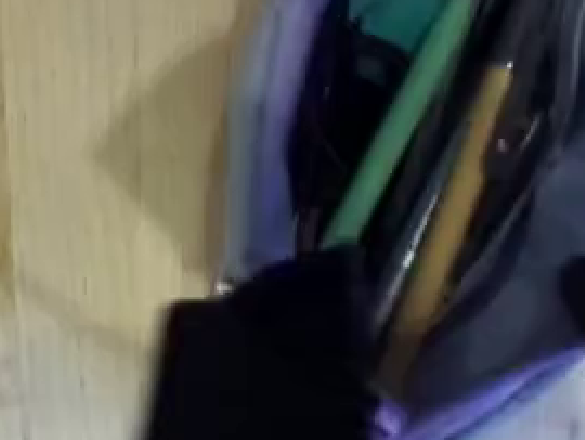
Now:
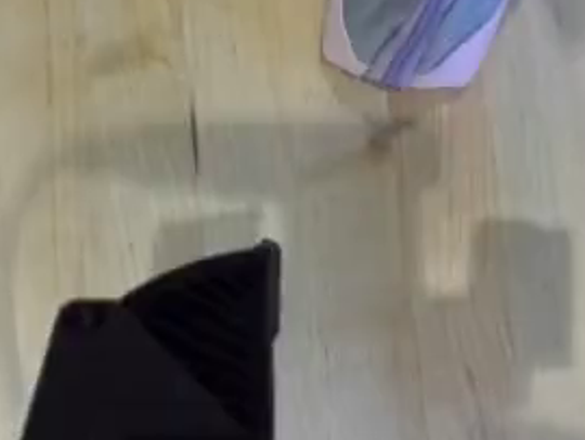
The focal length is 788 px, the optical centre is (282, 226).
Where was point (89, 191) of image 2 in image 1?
out of view
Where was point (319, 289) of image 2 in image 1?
out of view
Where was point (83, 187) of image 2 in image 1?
out of view
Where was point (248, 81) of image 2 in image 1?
[95, 424]
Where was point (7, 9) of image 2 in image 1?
out of view
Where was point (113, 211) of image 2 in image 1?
out of view
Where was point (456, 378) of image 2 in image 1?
out of view
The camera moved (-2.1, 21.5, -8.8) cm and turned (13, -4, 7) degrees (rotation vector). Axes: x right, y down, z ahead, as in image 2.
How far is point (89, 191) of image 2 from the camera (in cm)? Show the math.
Same point in image 1: out of view, so can't triangulate
Estimated depth ~ 36.7 cm
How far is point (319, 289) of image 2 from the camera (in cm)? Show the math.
Same point in image 1: out of view, so can't triangulate
Estimated depth ~ 36.2 cm
